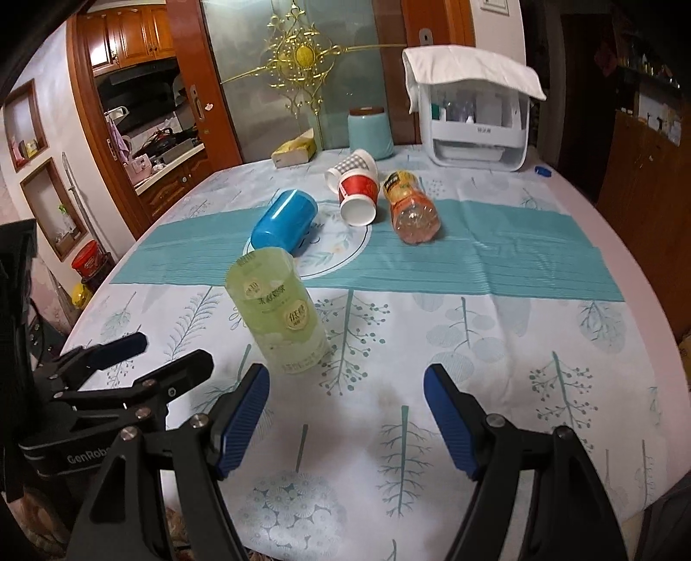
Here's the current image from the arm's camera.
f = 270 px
Tell me which of the spot at pixel 431,512 and the spot at pixel 244,362 is more distant from the lens.
Answer: spot at pixel 244,362
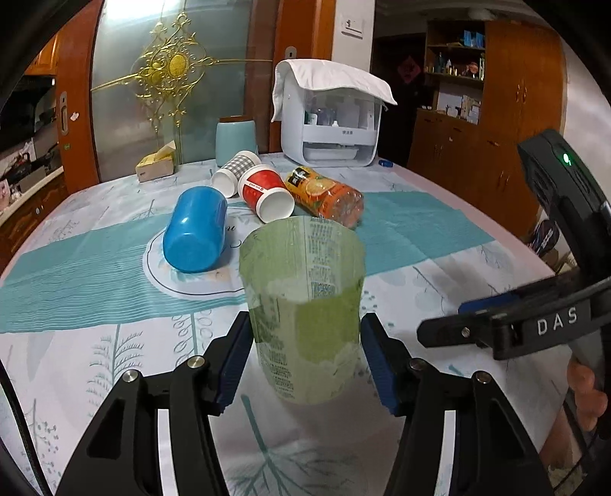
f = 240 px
Tell me which of the spot at pixel 111,231 and the spot at pixel 247,390 is more distant from the lens.
Answer: spot at pixel 111,231
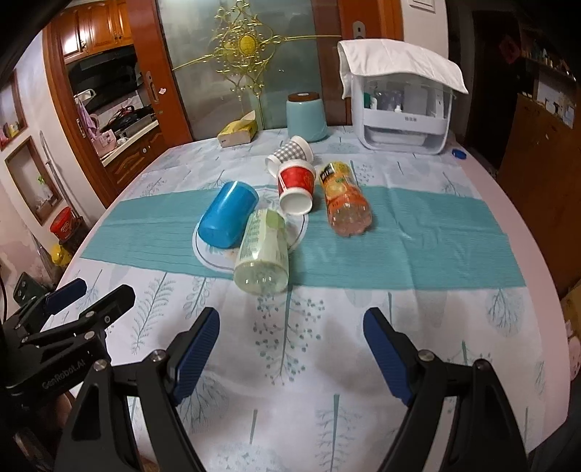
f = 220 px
Tell me which of the spot at pixel 393,308 and the spot at pixel 288,171 is more distant from the lens.
Answer: spot at pixel 288,171
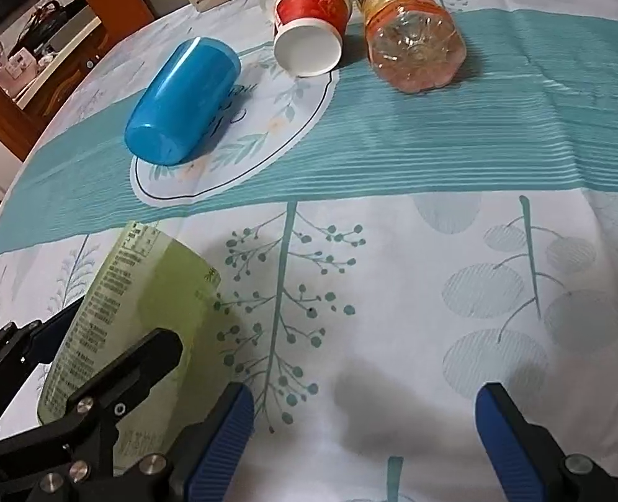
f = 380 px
Tell me which of the spot at pixel 133,475 and the spot at pixel 286,262 is more distant from the lens.
Answer: spot at pixel 286,262
